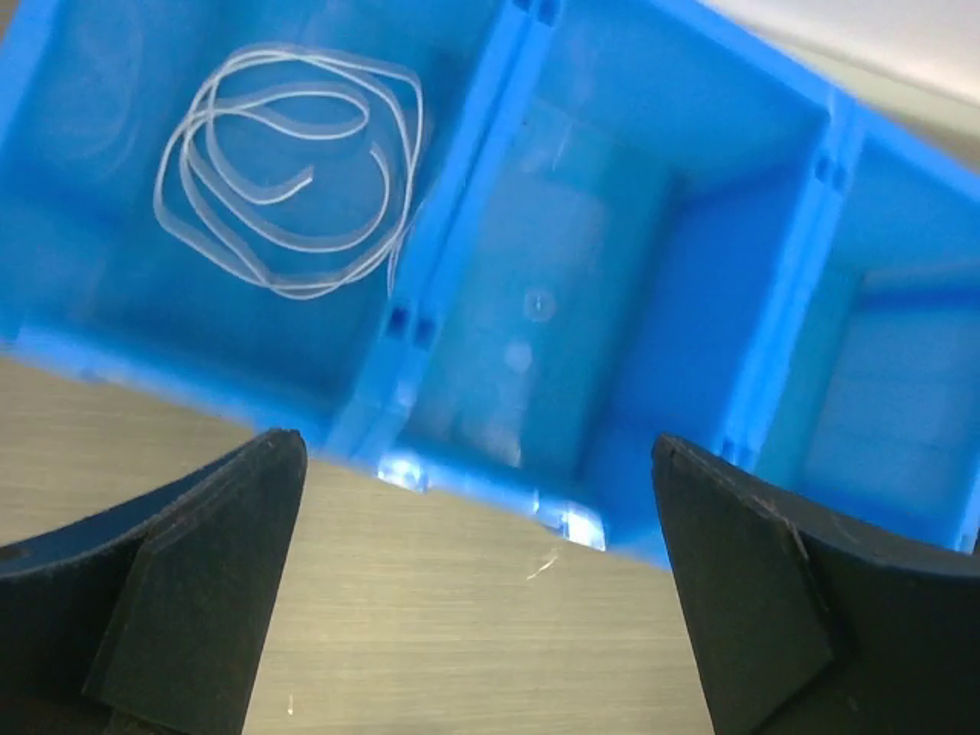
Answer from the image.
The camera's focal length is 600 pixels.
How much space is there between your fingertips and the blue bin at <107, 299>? 9.4 inches.
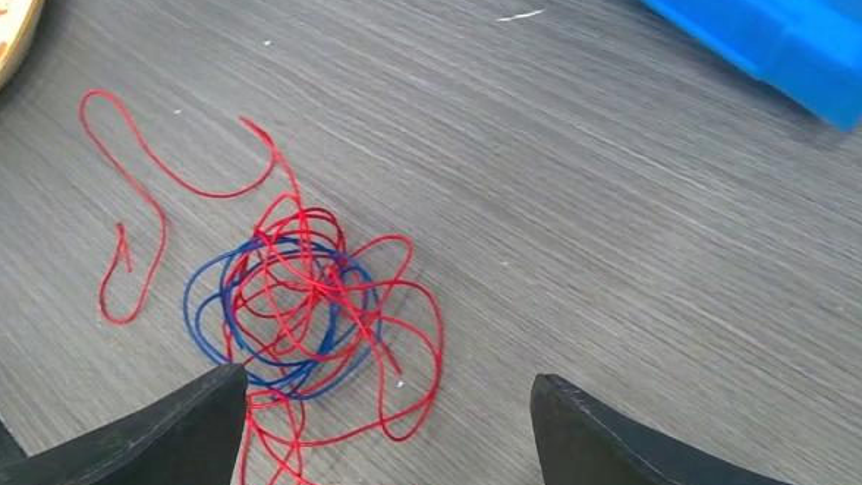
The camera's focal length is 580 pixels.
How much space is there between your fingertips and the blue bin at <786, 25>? 8.4 inches.
